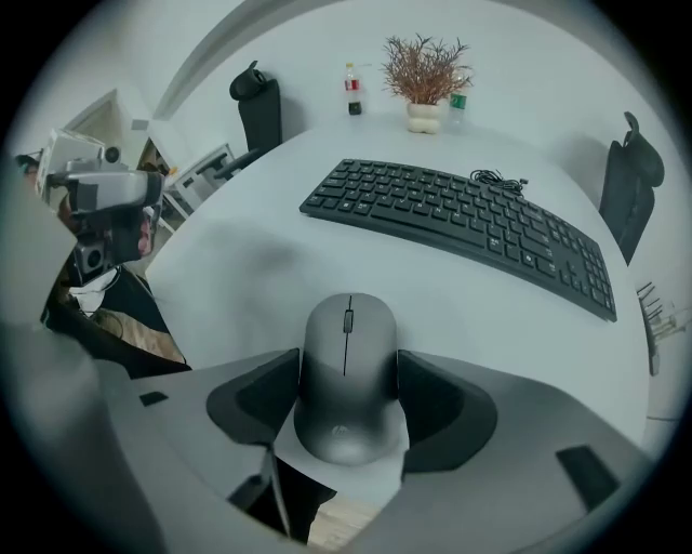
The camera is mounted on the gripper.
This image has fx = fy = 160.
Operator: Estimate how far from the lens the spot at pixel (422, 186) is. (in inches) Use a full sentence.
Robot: Measured from the camera, the spot at pixel (422, 186) is 6.5 inches away.
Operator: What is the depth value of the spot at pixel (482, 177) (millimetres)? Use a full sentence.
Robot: From the lens, the spot at pixel (482, 177) is about 175 millimetres away.
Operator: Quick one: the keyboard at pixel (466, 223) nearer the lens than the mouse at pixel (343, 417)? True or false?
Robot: False
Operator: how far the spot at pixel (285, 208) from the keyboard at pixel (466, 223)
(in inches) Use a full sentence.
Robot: Measured in 3D, the distance from the spot at pixel (285, 208) to the keyboard at pixel (466, 223) is 8.6 inches.
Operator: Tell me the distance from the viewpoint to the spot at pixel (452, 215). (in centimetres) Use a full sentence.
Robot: In camera coordinates, the spot at pixel (452, 215) has a depth of 13.8 centimetres.
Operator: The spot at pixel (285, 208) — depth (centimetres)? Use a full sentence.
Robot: In camera coordinates, the spot at pixel (285, 208) has a depth of 21.0 centimetres.
